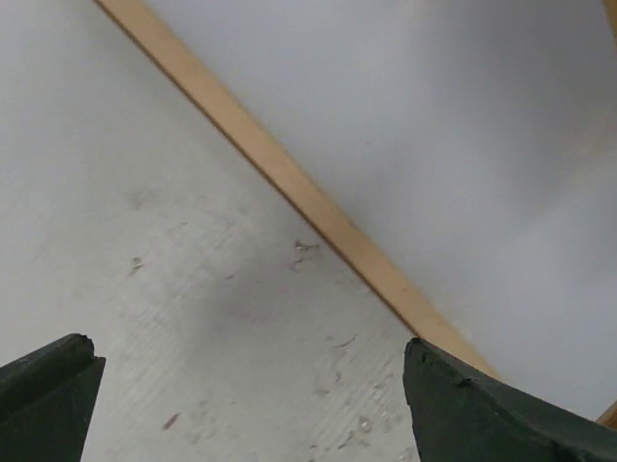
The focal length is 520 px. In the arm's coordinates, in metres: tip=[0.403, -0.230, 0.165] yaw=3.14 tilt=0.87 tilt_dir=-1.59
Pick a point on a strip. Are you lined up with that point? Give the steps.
Strip: pixel (141, 27)
Spot straight below the gripper: (254, 312)
Gap right in the image: about -0.062 m
Gap up in the image: about 0.156 m
Image right, in the arm's axes = (cos(yaw), sin(yaw)) = (cos(3.14), sin(3.14)) = (-1.000, 0.002)
Image up, in the arm's axes = (-sin(yaw), cos(yaw)) = (-0.002, -1.000)
Move = gap right * image right + gap up * image up = -0.062 * (-1.000, 0.002) + 0.156 * (-0.002, -1.000) = (0.062, -0.156) m
Goal = tip + move = (0.403, -0.230) + (0.062, -0.156) = (0.465, -0.386) m
Length of the move = sqrt(0.062^2 + (-0.156)^2) = 0.168 m
Lined up (within 0.02 m)? 0.168 >= 0.02, so no
